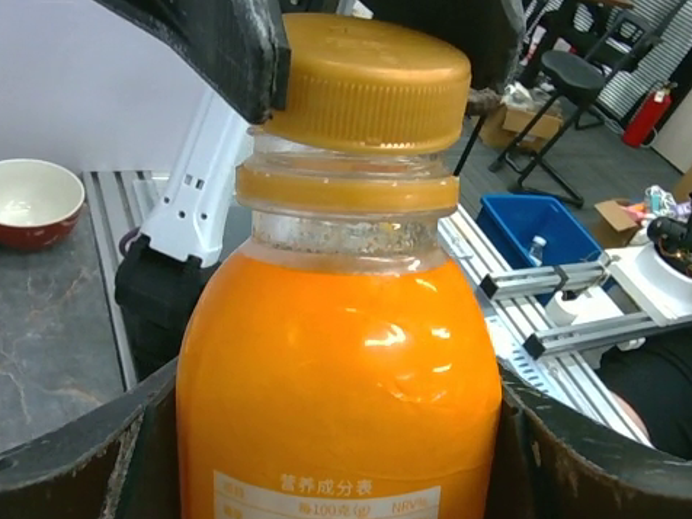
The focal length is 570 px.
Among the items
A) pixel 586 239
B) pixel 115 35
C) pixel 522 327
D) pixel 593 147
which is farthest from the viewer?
pixel 593 147

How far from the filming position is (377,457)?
85 mm

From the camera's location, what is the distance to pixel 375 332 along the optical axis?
8.7 cm

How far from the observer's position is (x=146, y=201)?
75.5 centimetres

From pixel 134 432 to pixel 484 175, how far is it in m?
2.917

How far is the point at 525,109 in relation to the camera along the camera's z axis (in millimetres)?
3048

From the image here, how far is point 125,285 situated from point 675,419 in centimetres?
78.5

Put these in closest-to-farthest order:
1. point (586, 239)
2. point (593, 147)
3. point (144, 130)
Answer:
1. point (144, 130)
2. point (586, 239)
3. point (593, 147)

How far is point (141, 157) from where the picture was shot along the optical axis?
78.6cm

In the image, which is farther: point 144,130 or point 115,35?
point 144,130

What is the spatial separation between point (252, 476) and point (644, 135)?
14.514 feet

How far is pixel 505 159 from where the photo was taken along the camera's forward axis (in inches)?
120.47

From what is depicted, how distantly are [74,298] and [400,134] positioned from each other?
605mm

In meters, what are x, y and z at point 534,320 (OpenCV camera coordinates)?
(0.275, 0.090, 0.831)

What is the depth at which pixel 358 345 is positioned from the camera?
0.085m

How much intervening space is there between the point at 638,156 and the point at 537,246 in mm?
2470

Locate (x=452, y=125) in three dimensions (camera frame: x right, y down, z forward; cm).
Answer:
(1.7, -2.2, 9.4)

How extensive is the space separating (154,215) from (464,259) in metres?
0.530

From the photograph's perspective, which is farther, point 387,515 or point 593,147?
point 593,147

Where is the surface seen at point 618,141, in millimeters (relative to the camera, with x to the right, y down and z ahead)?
(1873, -809, 3929)

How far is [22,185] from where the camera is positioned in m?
0.646

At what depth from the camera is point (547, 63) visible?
2605 millimetres

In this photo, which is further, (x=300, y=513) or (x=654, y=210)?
(x=654, y=210)
